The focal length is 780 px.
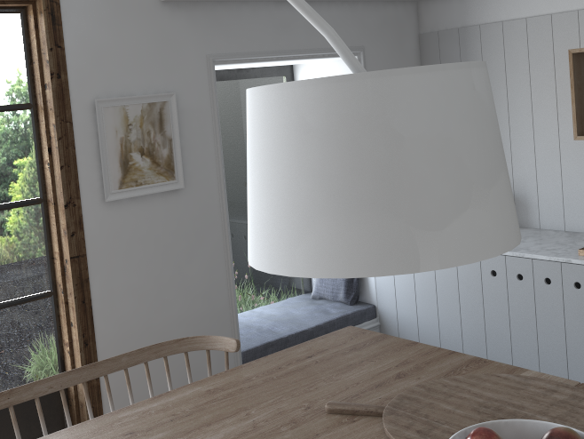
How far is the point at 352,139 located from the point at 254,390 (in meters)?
1.54

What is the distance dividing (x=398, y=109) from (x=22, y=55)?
2739mm

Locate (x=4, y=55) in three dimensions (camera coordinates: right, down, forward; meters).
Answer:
(-1.27, -0.72, 3.36)

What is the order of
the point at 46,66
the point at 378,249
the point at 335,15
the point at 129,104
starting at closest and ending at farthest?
the point at 378,249 < the point at 46,66 < the point at 129,104 < the point at 335,15

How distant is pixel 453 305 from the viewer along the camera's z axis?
4.41 meters

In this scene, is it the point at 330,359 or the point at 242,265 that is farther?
the point at 242,265

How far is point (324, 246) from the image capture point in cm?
114

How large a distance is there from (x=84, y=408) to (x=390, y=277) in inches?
76.8

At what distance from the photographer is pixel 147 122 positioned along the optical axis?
368 cm

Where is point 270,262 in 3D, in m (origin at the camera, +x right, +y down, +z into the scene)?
(-0.03, 0.07, 1.22)

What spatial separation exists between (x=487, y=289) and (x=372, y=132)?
128 inches

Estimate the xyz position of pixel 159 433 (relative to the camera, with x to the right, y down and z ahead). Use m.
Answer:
(-0.37, 0.59, 2.24)

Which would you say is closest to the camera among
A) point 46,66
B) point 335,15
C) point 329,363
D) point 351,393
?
point 351,393

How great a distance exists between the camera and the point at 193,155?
12.8ft

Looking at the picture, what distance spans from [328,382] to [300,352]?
12.3 inches

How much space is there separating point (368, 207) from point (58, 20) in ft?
8.72

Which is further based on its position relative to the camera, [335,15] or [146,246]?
[335,15]

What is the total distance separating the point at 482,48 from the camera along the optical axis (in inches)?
182

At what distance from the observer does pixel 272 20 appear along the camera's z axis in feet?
13.6

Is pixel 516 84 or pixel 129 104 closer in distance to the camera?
pixel 129 104

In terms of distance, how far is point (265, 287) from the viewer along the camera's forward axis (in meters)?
5.04

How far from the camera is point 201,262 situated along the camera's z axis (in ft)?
13.0

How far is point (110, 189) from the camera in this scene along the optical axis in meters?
3.58
